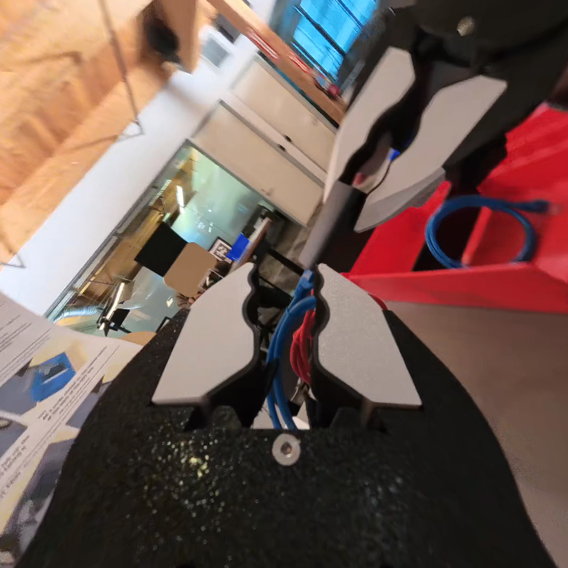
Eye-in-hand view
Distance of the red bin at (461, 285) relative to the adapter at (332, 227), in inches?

8.2 in

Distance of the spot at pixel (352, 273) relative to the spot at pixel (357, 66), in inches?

213.8 in

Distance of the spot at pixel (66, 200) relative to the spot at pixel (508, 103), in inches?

172.5 in

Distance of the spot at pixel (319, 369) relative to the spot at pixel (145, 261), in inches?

62.8 in

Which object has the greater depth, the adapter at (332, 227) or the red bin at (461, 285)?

the red bin

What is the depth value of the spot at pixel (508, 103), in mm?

110 mm

